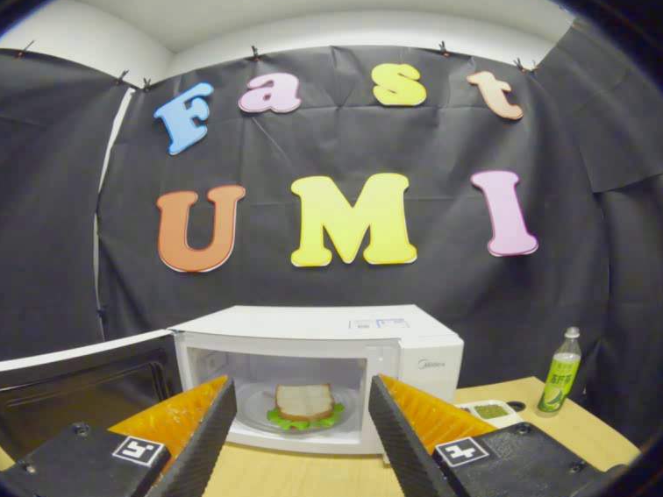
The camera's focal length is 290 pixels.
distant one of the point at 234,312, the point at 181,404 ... the point at 234,312
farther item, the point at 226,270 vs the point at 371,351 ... the point at 226,270
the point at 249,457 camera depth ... 334 mm
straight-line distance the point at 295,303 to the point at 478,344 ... 541 mm
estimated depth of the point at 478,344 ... 670 mm
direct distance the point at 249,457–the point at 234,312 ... 378 mm
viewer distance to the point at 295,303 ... 754 mm
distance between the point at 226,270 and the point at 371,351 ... 550 mm
